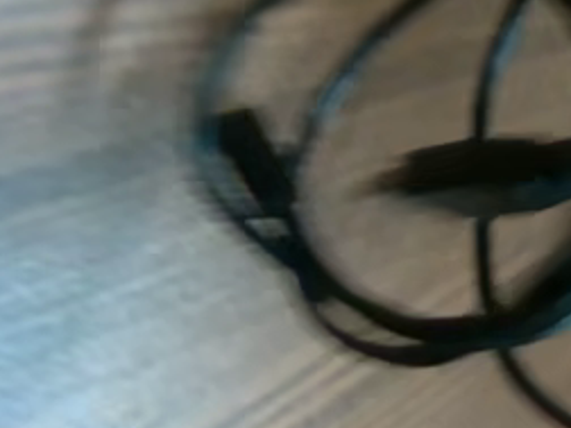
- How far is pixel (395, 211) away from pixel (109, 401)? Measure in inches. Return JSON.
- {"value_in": 4.2}
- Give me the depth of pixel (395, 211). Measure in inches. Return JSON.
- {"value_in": 9.8}
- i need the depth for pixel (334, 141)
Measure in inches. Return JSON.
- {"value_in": 8.9}
